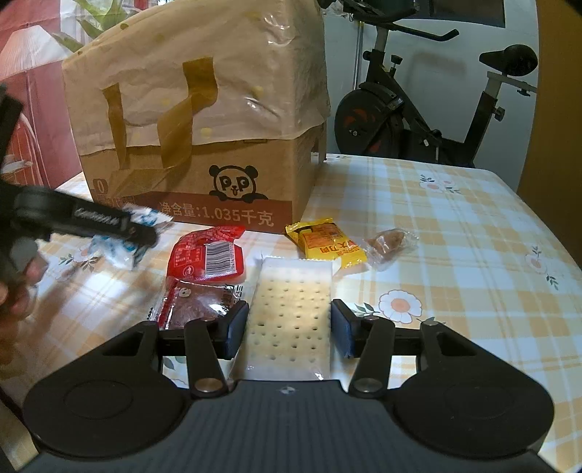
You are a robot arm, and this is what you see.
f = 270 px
less depth (point 426,28 vs point 223,352) ... point 223,352
yellow packet pixel ... 324,243
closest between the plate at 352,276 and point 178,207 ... not in frame
greater camera distance (point 500,299, point 118,353) ... point 500,299
red packet position in the image ... 207,251
which farther the exercise bike at 418,120 or point 494,209 ... the exercise bike at 418,120
